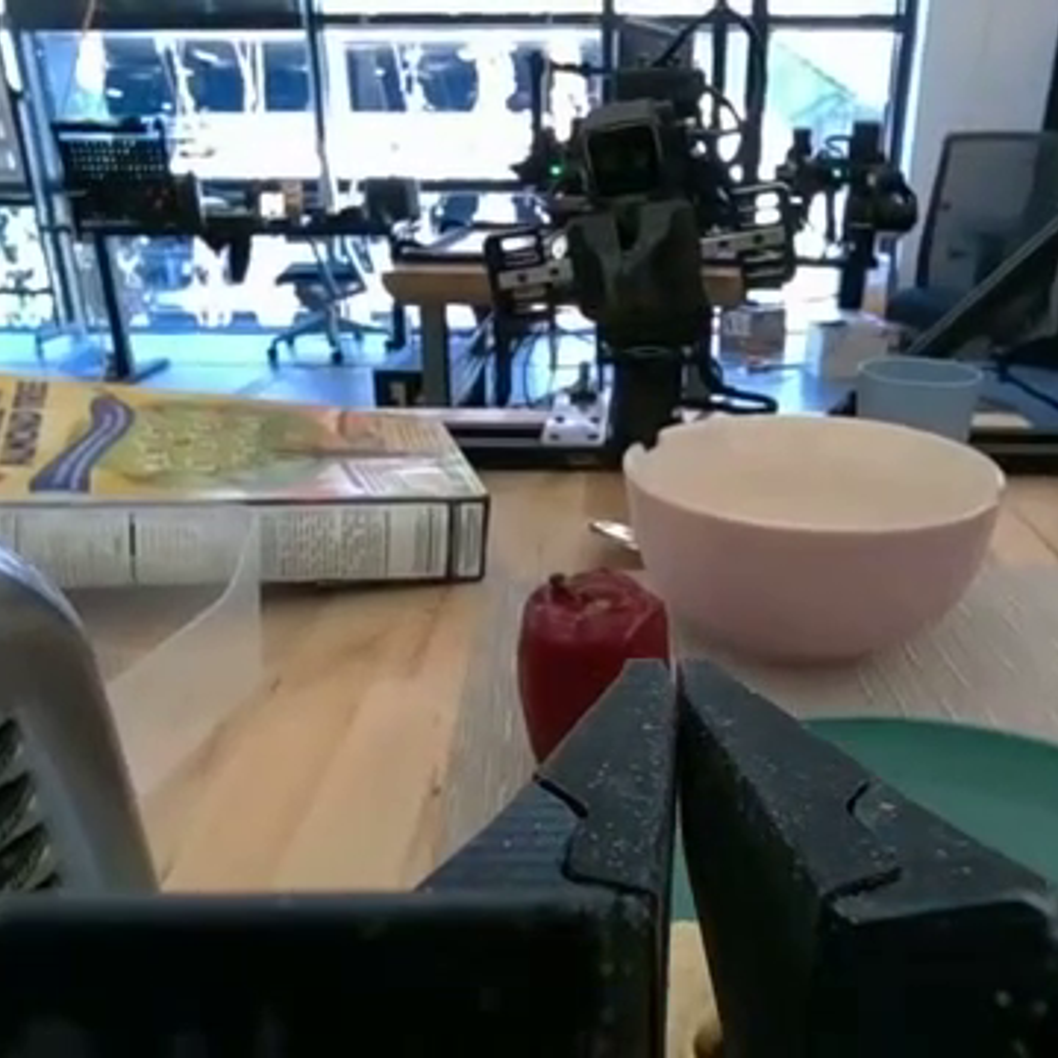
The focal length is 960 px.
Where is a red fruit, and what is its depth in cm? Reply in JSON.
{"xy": [592, 627], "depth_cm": 35.0}
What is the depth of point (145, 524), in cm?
48.6
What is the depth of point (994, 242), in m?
3.496
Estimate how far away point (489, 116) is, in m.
4.261
